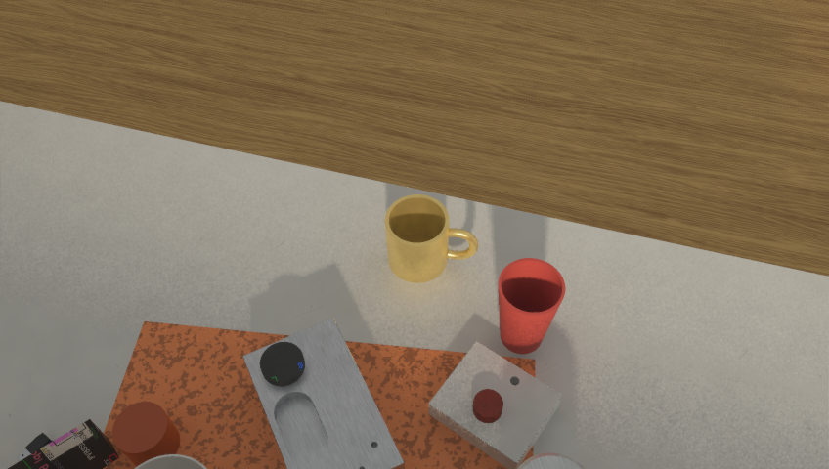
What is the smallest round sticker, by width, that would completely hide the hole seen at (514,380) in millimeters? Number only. 10
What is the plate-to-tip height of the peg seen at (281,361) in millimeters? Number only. 11
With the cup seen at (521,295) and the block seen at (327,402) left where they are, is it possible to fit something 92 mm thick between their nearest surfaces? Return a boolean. True
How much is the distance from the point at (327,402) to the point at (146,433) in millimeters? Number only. 175
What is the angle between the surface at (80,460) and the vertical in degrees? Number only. 21
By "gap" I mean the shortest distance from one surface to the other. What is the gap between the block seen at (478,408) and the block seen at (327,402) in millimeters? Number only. 51
